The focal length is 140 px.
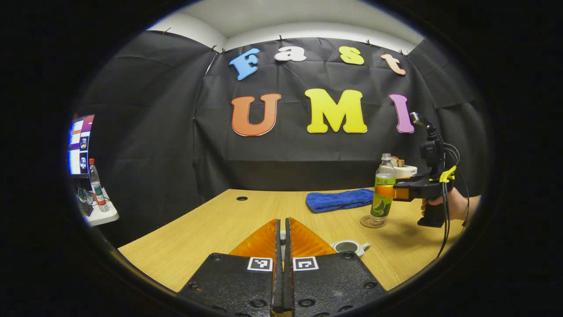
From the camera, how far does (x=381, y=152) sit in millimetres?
651

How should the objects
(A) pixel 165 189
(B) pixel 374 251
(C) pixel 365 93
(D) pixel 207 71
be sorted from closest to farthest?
(B) pixel 374 251 < (A) pixel 165 189 < (C) pixel 365 93 < (D) pixel 207 71

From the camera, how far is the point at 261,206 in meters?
0.532

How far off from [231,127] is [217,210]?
54.4cm

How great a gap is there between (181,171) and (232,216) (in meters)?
0.529

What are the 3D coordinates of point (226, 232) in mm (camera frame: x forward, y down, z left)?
(321, 219, 153)

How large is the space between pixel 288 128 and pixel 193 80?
0.811m

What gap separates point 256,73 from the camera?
773 mm

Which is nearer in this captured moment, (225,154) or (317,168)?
(317,168)

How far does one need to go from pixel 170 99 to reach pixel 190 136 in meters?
0.318

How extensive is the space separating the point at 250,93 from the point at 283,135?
1.293 feet

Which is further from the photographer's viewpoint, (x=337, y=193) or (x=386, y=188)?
(x=337, y=193)

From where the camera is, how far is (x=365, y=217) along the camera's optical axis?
1.230ft

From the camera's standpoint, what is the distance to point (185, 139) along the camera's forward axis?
71.8 centimetres

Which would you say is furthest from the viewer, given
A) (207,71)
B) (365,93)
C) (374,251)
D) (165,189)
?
(207,71)

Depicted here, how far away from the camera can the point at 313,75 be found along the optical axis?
0.708 metres

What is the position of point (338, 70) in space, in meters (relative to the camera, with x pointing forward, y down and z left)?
(0.679, -0.677, -0.369)

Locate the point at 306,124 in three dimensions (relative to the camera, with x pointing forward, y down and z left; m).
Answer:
(0.726, -0.231, -0.132)

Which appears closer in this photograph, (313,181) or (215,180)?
(313,181)

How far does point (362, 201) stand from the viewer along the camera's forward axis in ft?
1.545

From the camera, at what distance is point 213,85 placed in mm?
770

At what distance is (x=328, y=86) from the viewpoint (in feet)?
2.276

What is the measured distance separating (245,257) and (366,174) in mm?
793
